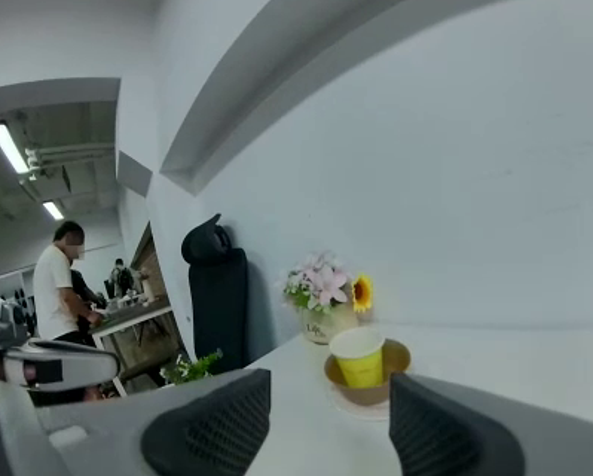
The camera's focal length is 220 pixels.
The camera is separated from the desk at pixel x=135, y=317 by 158 centimetres.
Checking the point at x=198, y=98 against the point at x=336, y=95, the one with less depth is the point at x=336, y=95.
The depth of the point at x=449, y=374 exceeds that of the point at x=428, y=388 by 17 centimetres.
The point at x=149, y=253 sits 253 centimetres from the camera.
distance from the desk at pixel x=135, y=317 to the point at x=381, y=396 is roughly 200 centimetres
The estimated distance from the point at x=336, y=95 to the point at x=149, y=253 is 283 centimetres.
